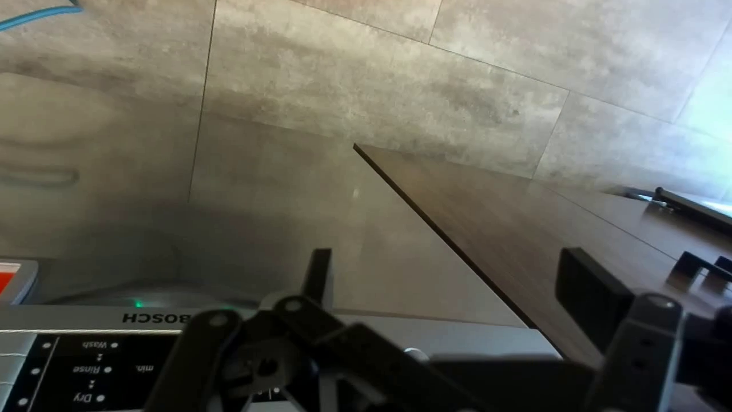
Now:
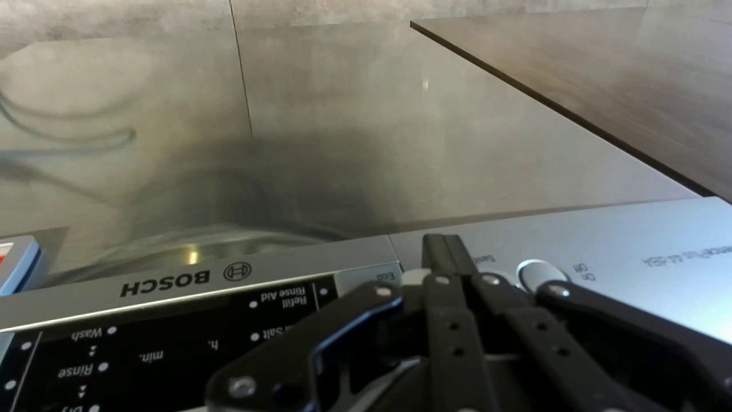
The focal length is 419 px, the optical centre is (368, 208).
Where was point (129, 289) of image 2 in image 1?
[129, 318]
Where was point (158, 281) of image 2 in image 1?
[151, 316]
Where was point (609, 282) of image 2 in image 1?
hidden
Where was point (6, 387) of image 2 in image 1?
[31, 372]
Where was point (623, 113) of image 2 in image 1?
[495, 258]
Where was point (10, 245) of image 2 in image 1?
[17, 265]
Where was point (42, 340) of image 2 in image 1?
[59, 343]
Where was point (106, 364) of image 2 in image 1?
[110, 368]
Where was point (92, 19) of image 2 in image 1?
[69, 65]
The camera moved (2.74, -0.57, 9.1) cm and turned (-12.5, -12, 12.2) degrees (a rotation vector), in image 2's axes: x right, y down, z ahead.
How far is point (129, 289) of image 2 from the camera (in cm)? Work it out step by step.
Match in image 1: (129, 318)
Lens distortion: small
Without the rotation = (129, 318) rotated by (12.5, 12, -12.2) degrees = (256, 253)
Parallax in x = 256 - 129 = 127 px
Pixels from centre = 256 - 368 = -112 px
Depth = (focal length · move right - pixels from centre · move ahead) / parallax = (419 · 2.74 - (-112) · 9.1) / 127 = (1148.06 - (-1019.2)) / 127 = 2167.26 / 127 = 17.1 cm
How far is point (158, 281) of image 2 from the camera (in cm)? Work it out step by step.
Match in image 1: (151, 316)
Lens distortion: small
Without the rotation = (151, 316) rotated by (12.5, 12, -12.2) degrees = (273, 248)
Parallax in x = 273 - 158 = 115 px
Pixels from centre = 273 - 368 = -95 px
Depth = (focal length · move right - pixels from centre · move ahead) / parallax = (419 · 2.74 - (-95) · 9.1) / 115 = (1148.06 - (-864.5)) / 115 = 2012.56 / 115 = 17.5 cm
